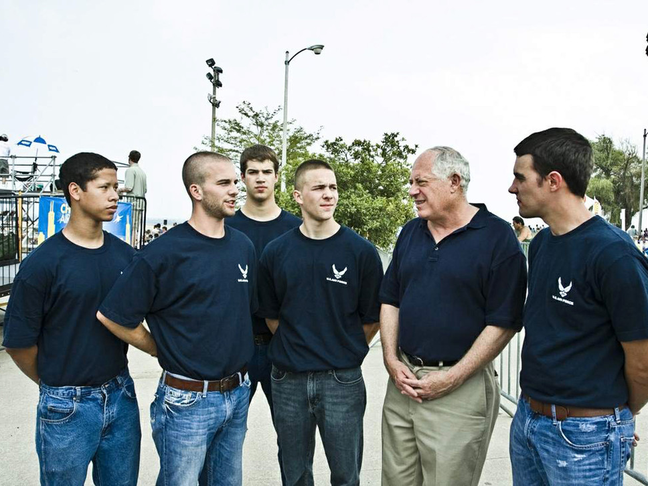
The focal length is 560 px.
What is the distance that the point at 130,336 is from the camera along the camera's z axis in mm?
2747

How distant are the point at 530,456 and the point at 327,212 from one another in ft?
5.37

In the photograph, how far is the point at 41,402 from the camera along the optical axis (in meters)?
2.70

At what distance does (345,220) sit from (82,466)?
44.5 ft

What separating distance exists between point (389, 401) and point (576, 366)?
109cm

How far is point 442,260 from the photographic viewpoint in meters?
2.86

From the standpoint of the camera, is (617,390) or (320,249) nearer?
(617,390)

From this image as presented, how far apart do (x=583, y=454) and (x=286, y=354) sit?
159 centimetres

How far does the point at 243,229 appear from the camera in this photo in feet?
13.1

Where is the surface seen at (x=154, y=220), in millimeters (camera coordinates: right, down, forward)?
(-15195, -2011, 49945)

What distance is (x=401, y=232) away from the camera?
3249mm

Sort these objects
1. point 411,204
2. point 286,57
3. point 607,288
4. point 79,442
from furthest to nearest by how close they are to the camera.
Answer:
point 286,57
point 411,204
point 79,442
point 607,288

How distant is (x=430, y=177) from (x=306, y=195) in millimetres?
804

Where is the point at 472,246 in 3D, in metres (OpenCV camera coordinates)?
(0.76, 0.02, 2.84)

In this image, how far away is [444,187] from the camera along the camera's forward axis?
2879 mm

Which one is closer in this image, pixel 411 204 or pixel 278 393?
pixel 278 393

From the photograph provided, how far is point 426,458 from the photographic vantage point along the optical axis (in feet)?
9.47

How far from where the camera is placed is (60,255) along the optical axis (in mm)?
2702

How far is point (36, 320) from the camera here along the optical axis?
2.66 meters

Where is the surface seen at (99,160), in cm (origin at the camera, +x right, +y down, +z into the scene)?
(-116, -43, 289)

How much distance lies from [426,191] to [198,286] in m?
1.26

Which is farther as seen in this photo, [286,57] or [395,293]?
[286,57]

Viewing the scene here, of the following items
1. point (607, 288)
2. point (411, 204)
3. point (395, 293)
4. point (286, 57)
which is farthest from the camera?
point (286, 57)
